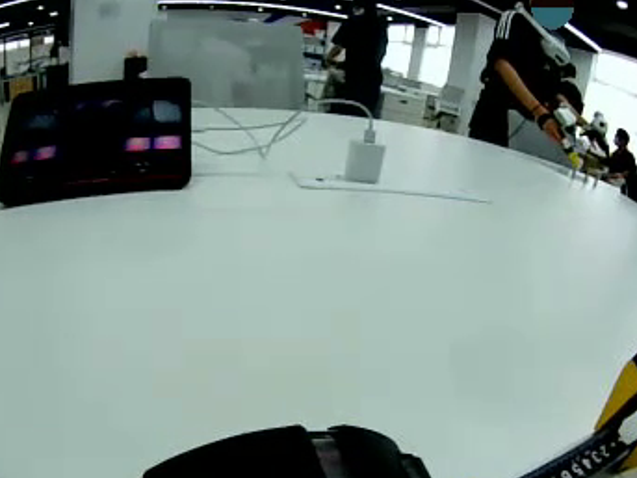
quick q: pixel [158, 30] farther from cam than pixel [97, 6]? Return a boolean.
false
What is the distance between the camera and pixel [112, 434]?
Close to 14.3 centimetres.
In terms of distance from the camera, does pixel [413, 395] exceed pixel [21, 255]? Return a boolean.
false
Range to pixel [392, 242]?
The depth is 36.8 centimetres.
What's the depth to pixel [212, 292]?
25.3 centimetres from the camera.
